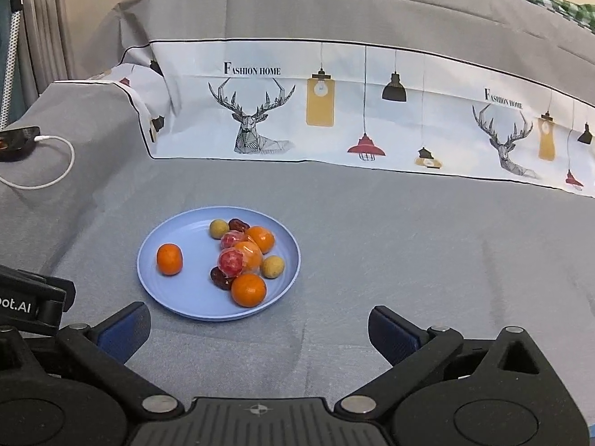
Prompt: If the arm must stay on the far side of the black phone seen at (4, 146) from the yellow-green fruit seen at (271, 268), which side of the black phone should it be on, right or left?
Response: Left.

Prompt: If I want to set a napkin beside the black phone on the side away from the orange seen at (249, 290), which side of the black phone is that in the image, right or left?
Response: Left.

Prompt: Would a line sliding down from the top of the photo reach the black phone before the orange seen at (249, 290)?
Response: Yes.

Prompt: If the light-blue plate seen at (189, 294) were slid sideways to the nearer side edge of the photo, which edge would it reach, right or left?
Response: Left.

